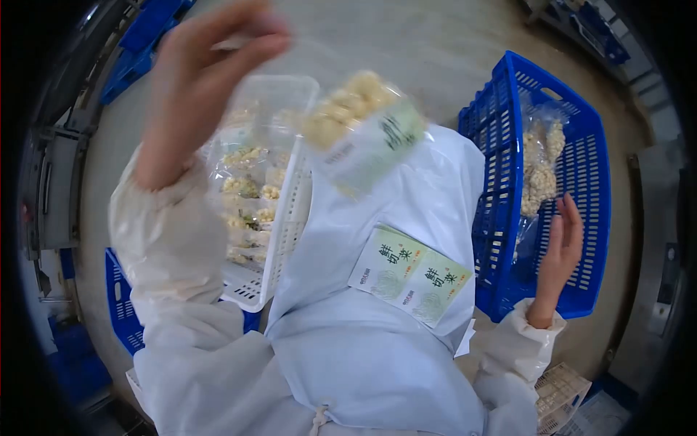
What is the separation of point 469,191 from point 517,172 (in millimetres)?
171

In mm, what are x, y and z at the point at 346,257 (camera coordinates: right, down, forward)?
(-13, 56, 337)

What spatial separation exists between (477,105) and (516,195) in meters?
0.389

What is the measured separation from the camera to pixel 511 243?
0.361 meters

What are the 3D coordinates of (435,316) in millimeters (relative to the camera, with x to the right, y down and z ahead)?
(139, 168, 344)

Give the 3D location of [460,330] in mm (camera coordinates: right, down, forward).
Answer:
(206, 214, 360)

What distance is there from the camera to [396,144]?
0.226 m

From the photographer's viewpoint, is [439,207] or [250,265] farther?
[250,265]

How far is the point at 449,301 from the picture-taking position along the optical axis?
1.086 feet

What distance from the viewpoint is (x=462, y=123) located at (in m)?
0.714

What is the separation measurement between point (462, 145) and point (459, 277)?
205mm

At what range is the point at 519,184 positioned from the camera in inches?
13.98

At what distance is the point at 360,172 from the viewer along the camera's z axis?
24.6 centimetres

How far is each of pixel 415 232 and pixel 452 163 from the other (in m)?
0.116

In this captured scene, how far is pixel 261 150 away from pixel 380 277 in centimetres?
51.2

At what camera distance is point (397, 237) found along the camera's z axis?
0.338 m

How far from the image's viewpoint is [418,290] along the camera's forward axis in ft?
1.144

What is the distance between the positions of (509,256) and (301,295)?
0.402 m

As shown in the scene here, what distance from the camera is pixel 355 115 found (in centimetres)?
19.7
